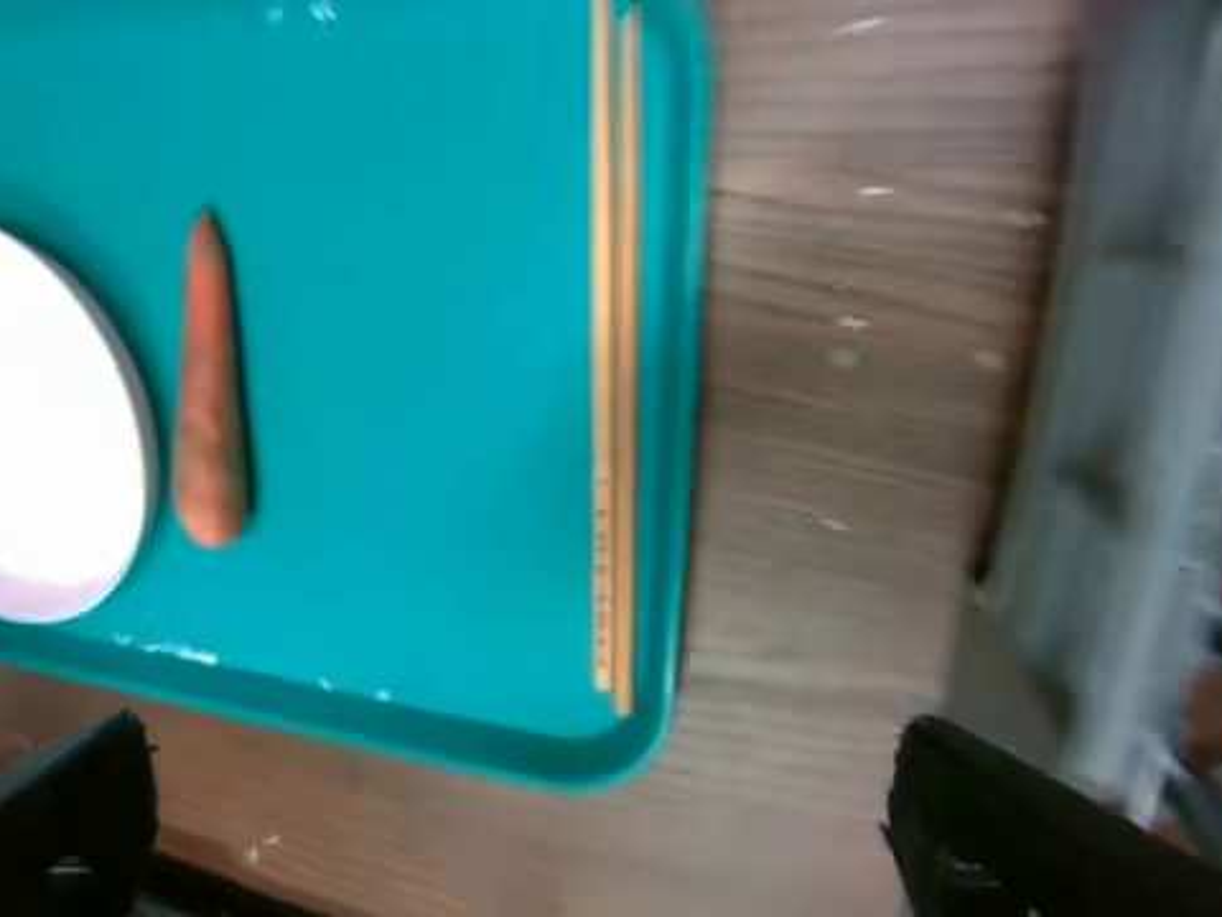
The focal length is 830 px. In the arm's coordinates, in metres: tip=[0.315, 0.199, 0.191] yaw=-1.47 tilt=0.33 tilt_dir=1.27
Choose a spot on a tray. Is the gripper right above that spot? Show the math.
Tray: pixel (426, 304)
Spot straight below the gripper: (704, 390)
Gap right in the picture ≈ -0.101 m
Gap up in the picture ≈ 0.025 m
Picture right, in the arm's axes = (cos(yaw), sin(yaw)) = (cos(-1.47), sin(-1.47)) = (0.101, -0.995)
Picture up, in the arm's axes = (-sin(yaw), cos(yaw)) = (0.995, 0.101)
Move = gap right * picture right + gap up * picture up = -0.101 * (0.101, -0.995) + 0.025 * (0.995, 0.101) = (0.015, 0.103) m
New position = tip + move = (0.315, 0.199) + (0.015, 0.103) = (0.330, 0.302) m
Length of the move = sqrt(0.015^2 + 0.103^2) = 0.104 m
Lined up (within 0.02 m)? 0.104 >= 0.02, so no
